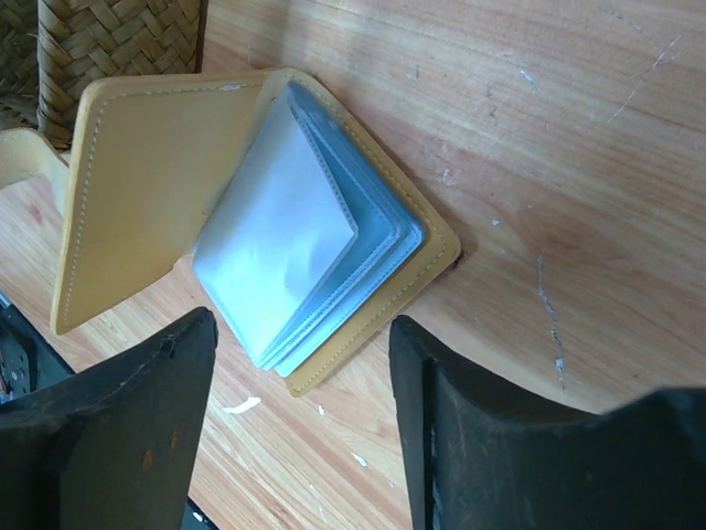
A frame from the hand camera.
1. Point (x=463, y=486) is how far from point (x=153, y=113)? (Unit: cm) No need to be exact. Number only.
12
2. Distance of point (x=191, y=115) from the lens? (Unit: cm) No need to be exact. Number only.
14
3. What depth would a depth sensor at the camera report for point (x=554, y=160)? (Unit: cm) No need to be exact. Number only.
13
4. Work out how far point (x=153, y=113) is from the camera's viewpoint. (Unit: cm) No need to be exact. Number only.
13
